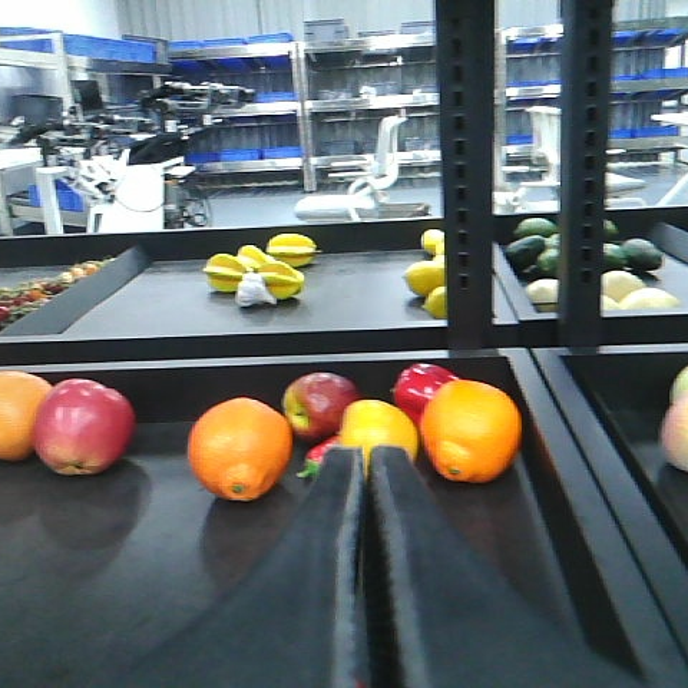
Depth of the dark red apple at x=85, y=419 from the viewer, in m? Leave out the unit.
0.693

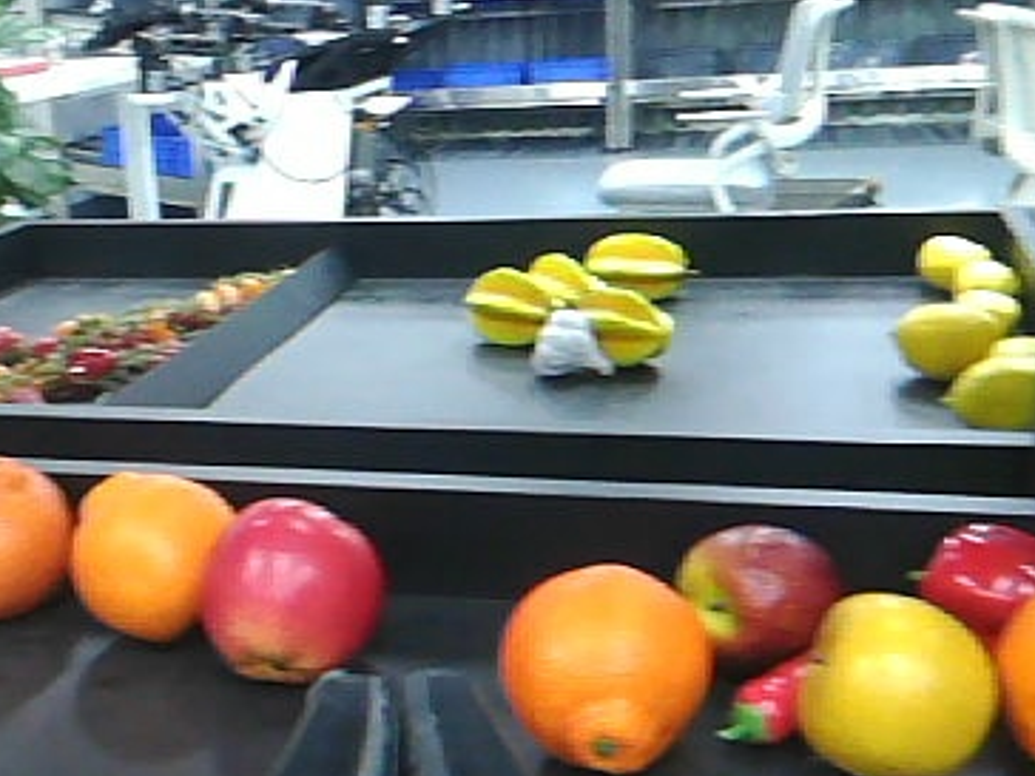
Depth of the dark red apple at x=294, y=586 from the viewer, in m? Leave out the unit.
0.705

